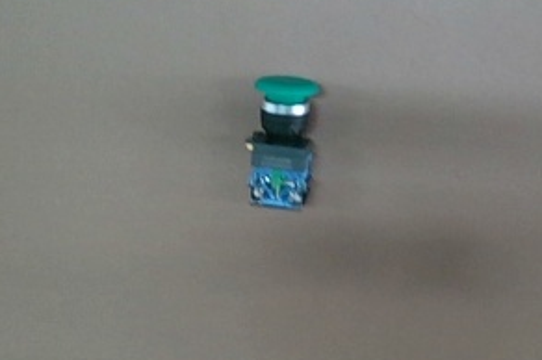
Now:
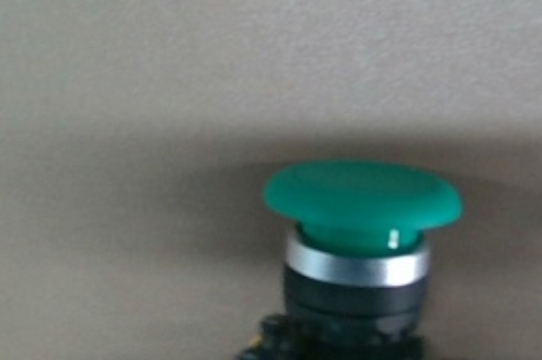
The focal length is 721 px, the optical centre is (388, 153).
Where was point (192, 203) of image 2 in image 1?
[224, 89]
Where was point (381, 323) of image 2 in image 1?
[292, 126]
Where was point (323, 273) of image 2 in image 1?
[272, 110]
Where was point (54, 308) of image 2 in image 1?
[173, 128]
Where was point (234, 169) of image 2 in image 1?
[240, 77]
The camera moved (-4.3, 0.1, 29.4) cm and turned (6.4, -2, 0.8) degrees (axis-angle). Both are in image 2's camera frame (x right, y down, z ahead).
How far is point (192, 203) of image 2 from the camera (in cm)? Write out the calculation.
Same point in image 1: (224, 89)
Lens distortion: small
With the camera's turn undone = (224, 89) rotated by (-6.4, 2, -0.8) degrees = (251, 172)
Disparity in x = 251 - 192 = 59 px
Pixels from centre = 251 - 388 = -137 px
Depth = (focal length · move right - pixels from centre · move ahead) / disparity = (721 · (-4.3) - (-137) · 29.4) / 59 = (-3100.3 - (-4027.8)) / 59 = 927.5 / 59 = 15.7 cm
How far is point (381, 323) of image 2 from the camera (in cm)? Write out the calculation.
Same point in image 1: (292, 126)
Lens distortion: small
With the camera's turn undone = (292, 126) rotated by (-6.4, 2, -0.8) degrees = (318, 208)
Disparity in y = 208 - 323 = -115 px
Pixels from centre = 208 - 153 = 55 px
Depth = (focal length · move down - pixels from centre · move ahead) / disparity = (721 · 0.1 - 55 · 29.4) / (-115) = (72.1 - 1617) / (-115) = -1544.9 / (-115) = 13.4 cm
